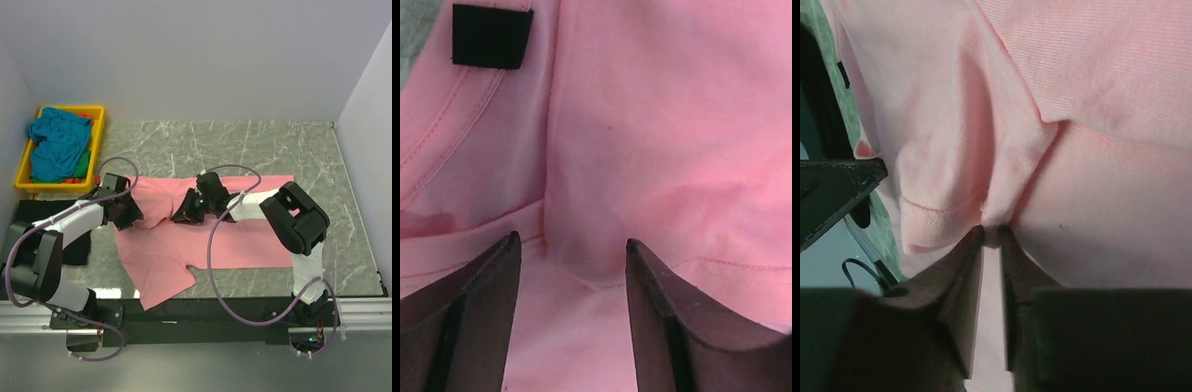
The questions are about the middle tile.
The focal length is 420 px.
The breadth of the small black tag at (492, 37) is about 2 centimetres.
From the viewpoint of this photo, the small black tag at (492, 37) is 11 centimetres away.
